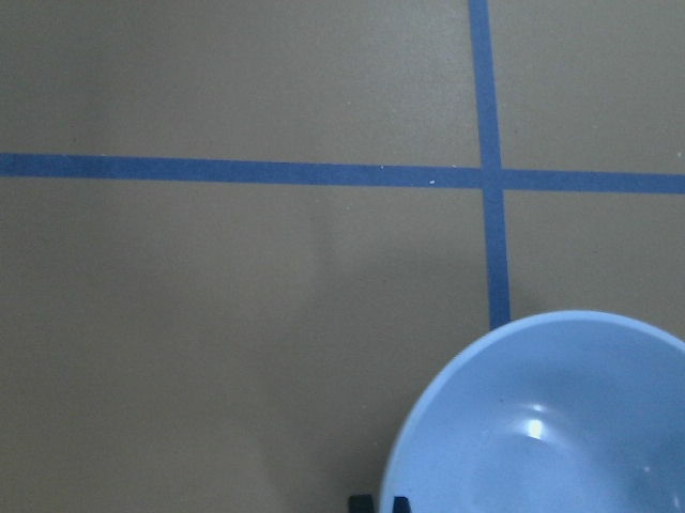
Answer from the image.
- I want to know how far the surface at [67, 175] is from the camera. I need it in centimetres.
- Close to 20.4 cm.
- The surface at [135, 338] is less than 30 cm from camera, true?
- Yes.
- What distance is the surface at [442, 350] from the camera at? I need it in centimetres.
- Somewhere near 21.3 cm.
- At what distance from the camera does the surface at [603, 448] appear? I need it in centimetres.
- About 19.4 cm from the camera.
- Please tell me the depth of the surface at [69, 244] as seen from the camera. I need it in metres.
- It's about 0.200 m away.
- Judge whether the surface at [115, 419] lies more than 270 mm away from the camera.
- No.
